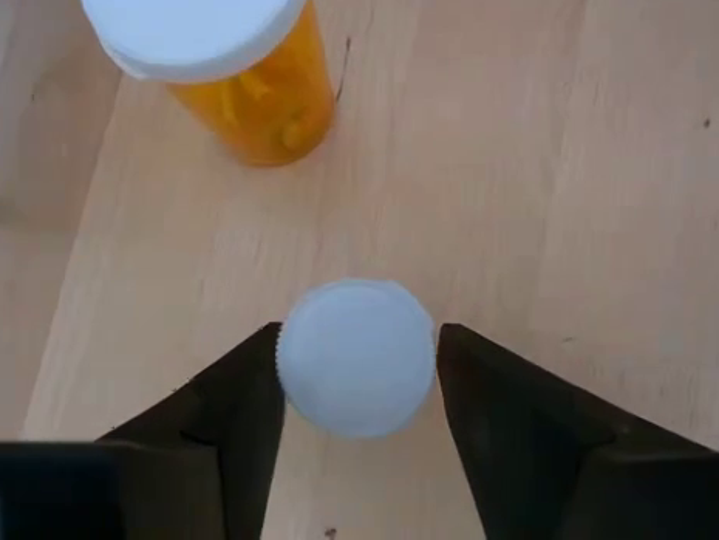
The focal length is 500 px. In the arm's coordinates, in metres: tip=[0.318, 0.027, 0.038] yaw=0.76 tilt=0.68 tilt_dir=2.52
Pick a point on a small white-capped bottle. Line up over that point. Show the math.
Small white-capped bottle: pixel (357, 356)
Spot straight below the gripper: (362, 354)
Gap right in the image ≈ 0.002 m
Gap up in the image ≈ -0.004 m
Image right, in the arm's axes = (cos(yaw), sin(yaw)) = (cos(0.76), sin(0.76)) = (0.725, 0.689)
Image up, in the arm's axes = (-sin(yaw), cos(yaw)) = (-0.689, 0.725)
Move = gap right · image right + gap up · image up = 0.002 · (0.725, 0.689) + (-0.004) · (-0.689, 0.725) = (0.004, -0.002) m
New position = tip + move = (0.318, 0.027) + (0.004, -0.002) = (0.322, 0.025) m
Distance to move = √(0.004² + (-0.002)²) = 0.004 m
Lined up already (within 0.02 m)? 0.004 < 0.02, so yes
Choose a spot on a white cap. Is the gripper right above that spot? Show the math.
White cap: pixel (299, 369)
Spot straight below the gripper: (362, 354)
Gap right in the image ≈ -0.009 m
Gap up in the image ≈ -0.007 m
Image right, in the arm's axes = (cos(yaw), sin(yaw)) = (cos(0.76), sin(0.76)) = (0.725, 0.689)
Image up, in the arm's axes = (-sin(yaw), cos(yaw)) = (-0.689, 0.725)
Move = gap right · image right + gap up · image up = -0.009 · (0.725, 0.689) + (-0.007) · (-0.689, 0.725) = (-0.002, -0.011) m
New position = tip + move = (0.318, 0.027) + (-0.002, -0.011) = (0.316, 0.016) m
Distance to move = √((-0.002)² + (-0.011)²) = 0.011 m
Lined up (within 0.02 m)? 0.011 < 0.02, so yes
